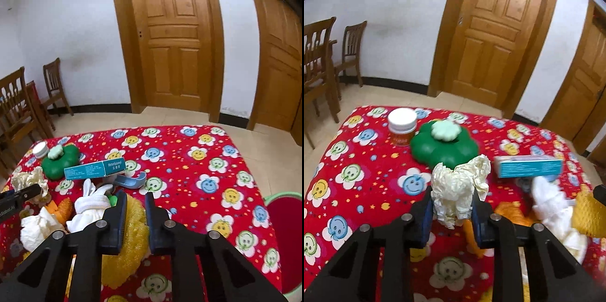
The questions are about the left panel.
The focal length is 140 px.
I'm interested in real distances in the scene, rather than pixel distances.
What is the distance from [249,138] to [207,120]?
1.632 ft

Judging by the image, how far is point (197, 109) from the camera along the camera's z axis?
1.582 metres

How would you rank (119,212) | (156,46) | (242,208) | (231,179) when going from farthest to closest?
(156,46)
(231,179)
(242,208)
(119,212)

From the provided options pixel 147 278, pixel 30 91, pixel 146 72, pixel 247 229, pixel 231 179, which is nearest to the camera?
pixel 147 278

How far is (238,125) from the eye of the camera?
4.386 feet

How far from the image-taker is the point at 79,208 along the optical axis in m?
0.136

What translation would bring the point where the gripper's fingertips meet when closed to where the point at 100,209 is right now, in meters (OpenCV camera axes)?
(-0.045, 0.023, 0.019)

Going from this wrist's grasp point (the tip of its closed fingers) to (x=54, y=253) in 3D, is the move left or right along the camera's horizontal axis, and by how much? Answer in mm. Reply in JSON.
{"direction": "left", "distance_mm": 34}

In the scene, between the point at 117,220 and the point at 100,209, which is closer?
the point at 117,220

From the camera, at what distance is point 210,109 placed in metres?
1.384

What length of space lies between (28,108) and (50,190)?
1203mm

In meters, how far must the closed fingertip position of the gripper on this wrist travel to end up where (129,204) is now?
0.011

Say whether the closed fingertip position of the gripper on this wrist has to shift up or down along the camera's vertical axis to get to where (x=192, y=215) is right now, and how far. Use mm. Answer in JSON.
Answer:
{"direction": "down", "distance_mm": 40}

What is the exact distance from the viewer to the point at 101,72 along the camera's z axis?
1.396m

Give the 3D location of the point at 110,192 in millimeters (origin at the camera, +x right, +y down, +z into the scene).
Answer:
(-55, 57, 183)

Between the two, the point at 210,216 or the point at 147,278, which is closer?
the point at 147,278

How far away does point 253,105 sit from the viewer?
113.7 cm

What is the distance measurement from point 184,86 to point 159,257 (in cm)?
162.4

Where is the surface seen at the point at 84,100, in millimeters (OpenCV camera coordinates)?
(-883, -696, 1717)

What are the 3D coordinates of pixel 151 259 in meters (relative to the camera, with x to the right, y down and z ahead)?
(0.004, 0.123, 0.130)

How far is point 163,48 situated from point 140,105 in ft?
2.422

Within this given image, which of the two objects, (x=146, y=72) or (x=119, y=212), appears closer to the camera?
(x=119, y=212)

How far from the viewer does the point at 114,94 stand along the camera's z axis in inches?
61.32

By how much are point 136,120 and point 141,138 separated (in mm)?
1263

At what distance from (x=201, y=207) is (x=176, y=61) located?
5.064 ft

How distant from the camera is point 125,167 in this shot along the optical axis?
0.202 m

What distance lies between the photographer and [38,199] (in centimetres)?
17.4
